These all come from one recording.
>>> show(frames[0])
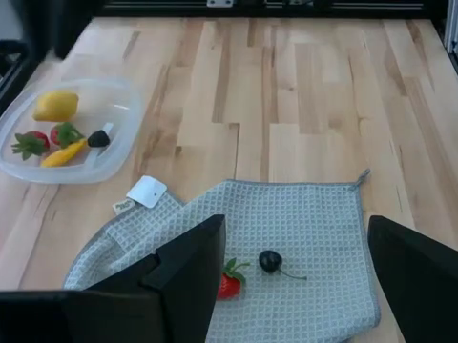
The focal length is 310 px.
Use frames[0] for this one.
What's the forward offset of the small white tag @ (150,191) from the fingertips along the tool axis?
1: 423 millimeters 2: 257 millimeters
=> 2
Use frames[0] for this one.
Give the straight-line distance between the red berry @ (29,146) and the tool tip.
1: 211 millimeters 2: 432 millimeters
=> 2
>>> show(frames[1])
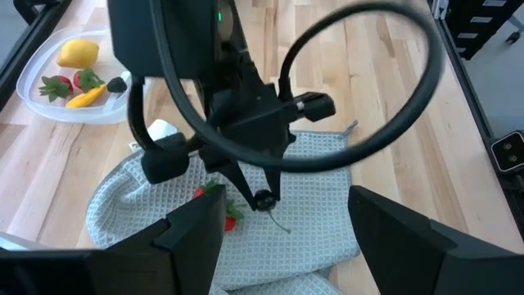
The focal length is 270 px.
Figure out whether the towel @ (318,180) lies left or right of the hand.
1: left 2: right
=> 2
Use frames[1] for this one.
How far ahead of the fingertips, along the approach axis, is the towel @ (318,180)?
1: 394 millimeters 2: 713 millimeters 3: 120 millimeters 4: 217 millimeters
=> 4
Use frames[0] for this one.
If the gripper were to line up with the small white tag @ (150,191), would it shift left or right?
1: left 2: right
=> 1
